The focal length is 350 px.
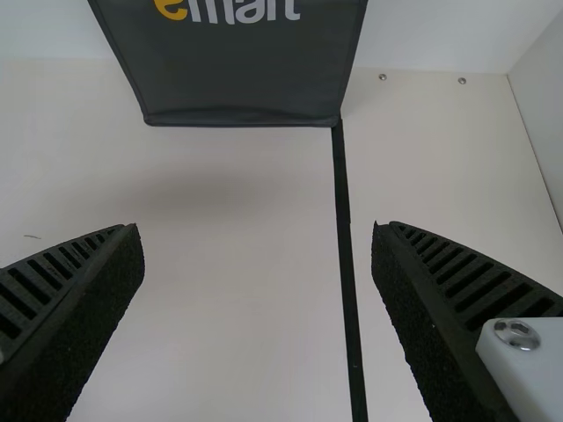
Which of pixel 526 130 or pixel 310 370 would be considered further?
pixel 526 130

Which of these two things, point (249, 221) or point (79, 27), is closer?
point (249, 221)

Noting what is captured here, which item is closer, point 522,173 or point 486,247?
point 486,247

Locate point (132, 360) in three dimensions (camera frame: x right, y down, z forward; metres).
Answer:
(-0.169, 0.169, 0.386)

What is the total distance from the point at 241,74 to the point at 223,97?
5.2 cm

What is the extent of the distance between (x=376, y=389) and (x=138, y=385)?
0.265 meters

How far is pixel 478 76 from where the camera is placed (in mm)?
601

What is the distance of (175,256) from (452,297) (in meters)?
0.403

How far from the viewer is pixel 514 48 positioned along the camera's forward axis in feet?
1.831

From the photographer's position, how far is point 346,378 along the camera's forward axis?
389 mm

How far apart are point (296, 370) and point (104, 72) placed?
21.36 inches

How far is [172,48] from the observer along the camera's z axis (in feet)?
1.300

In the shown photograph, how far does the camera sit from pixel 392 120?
550mm

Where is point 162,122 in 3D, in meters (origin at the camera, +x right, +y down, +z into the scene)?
(-0.180, -0.132, 0.517)

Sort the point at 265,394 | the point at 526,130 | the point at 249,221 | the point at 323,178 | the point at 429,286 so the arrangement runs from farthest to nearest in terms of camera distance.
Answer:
the point at 526,130
the point at 323,178
the point at 249,221
the point at 265,394
the point at 429,286

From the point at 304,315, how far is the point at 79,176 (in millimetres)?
364

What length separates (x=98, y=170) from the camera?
48.8cm

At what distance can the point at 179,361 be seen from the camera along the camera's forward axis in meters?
0.388

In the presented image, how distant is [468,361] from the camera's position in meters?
0.063

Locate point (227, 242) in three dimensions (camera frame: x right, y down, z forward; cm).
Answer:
(-7.1, 4.1, 45.1)

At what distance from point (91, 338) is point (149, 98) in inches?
18.20

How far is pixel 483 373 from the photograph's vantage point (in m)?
0.061

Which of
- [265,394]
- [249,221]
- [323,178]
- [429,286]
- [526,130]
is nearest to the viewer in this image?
[429,286]
